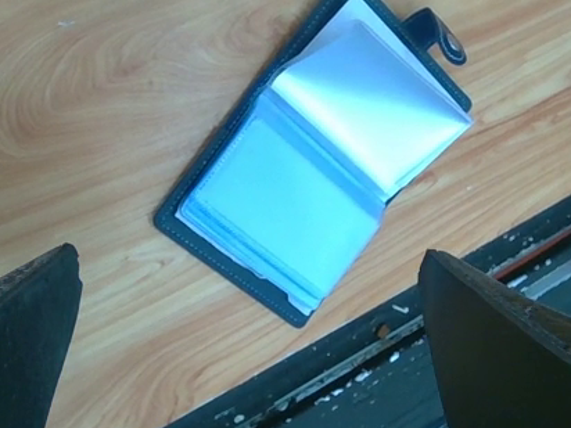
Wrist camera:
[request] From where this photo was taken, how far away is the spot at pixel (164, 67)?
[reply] 27.1 centimetres
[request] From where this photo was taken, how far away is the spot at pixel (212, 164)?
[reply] 27.9 centimetres
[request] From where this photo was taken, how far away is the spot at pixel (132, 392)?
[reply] 29.3 centimetres
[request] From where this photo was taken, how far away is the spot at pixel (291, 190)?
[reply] 29.9 centimetres
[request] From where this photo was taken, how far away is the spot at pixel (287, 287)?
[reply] 31.0 centimetres
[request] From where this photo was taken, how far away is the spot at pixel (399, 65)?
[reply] 27.5 centimetres
